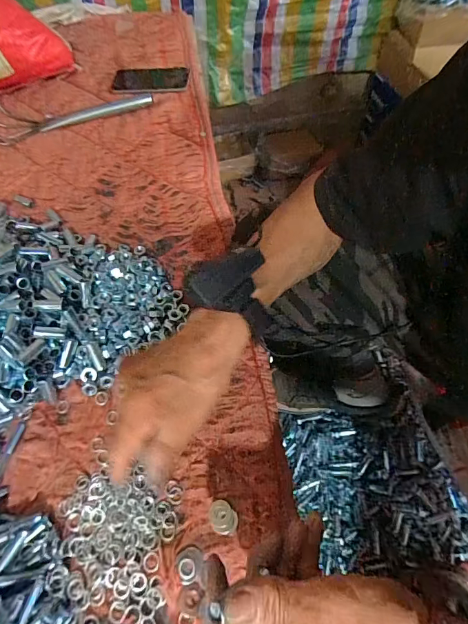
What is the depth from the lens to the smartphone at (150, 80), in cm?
77.8
